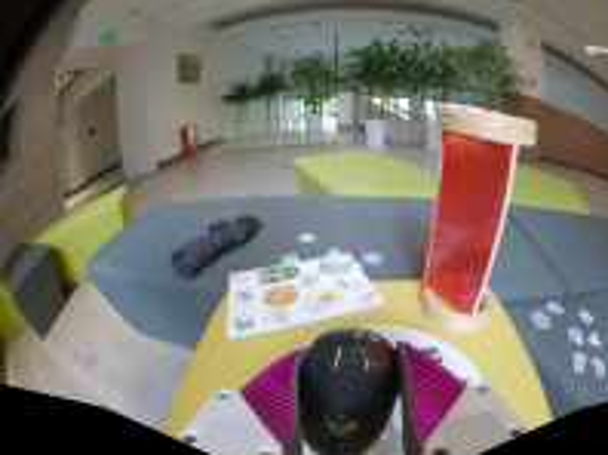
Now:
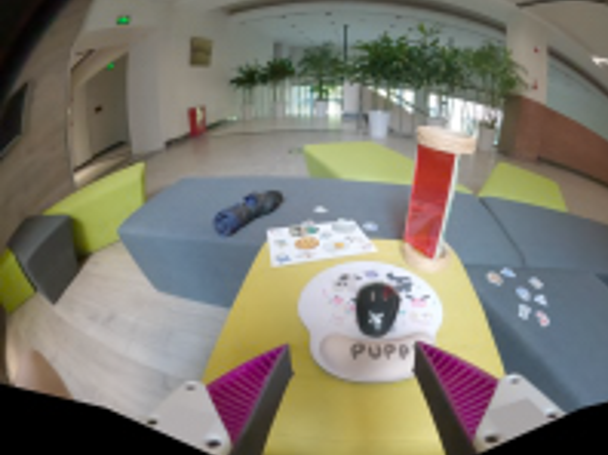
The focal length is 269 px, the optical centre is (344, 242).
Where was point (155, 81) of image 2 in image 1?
[143, 101]
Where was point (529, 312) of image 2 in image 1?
[585, 361]
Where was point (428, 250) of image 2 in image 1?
[464, 301]
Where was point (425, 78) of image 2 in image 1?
[420, 82]
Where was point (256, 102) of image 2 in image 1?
[249, 119]
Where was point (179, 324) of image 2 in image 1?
[159, 371]
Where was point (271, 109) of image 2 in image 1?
[265, 125]
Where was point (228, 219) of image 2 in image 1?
[187, 259]
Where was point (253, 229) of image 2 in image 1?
[220, 269]
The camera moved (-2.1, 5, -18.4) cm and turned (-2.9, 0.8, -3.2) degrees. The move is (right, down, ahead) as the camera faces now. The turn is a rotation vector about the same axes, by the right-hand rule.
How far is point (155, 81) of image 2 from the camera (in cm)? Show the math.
Same point in image 1: (143, 101)
Lens distortion: too large to triangulate
Depth by eye ≈ 305.8 cm
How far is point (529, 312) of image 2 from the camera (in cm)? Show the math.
Same point in image 1: (585, 361)
Lens distortion: too large to triangulate
Depth by eye ≈ 45.1 cm
